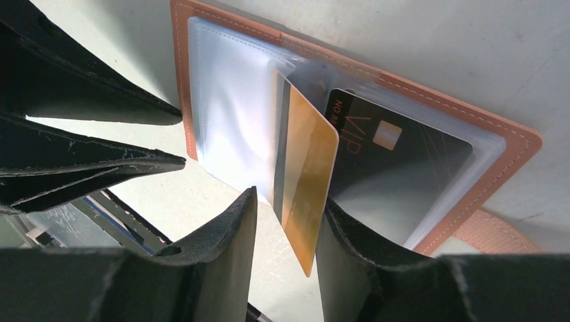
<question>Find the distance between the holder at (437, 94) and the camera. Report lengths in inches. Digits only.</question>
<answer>4.1</answer>
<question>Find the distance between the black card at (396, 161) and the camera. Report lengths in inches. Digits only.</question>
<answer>4.6</answer>
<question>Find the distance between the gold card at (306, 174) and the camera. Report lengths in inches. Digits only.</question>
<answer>5.0</answer>
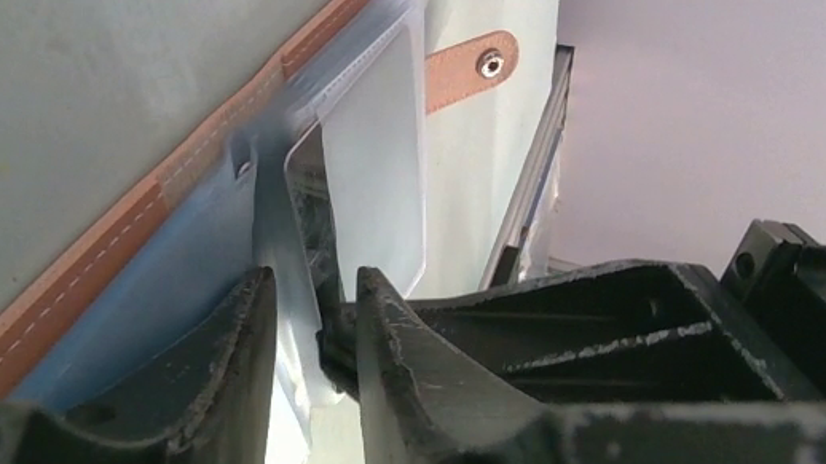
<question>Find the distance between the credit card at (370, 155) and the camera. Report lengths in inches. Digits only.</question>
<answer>6.3</answer>
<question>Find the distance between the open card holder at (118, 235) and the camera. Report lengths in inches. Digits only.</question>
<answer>4.1</answer>
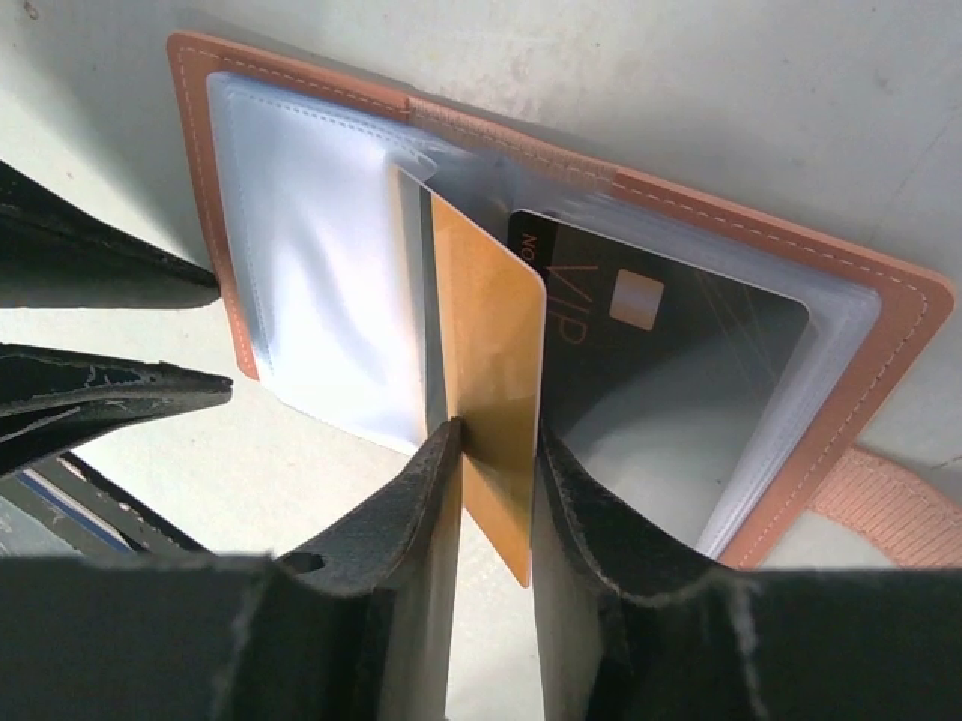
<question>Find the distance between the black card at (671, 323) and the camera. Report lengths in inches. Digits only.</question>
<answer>4.6</answer>
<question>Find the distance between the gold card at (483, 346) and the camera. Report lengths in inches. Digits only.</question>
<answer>5.2</answer>
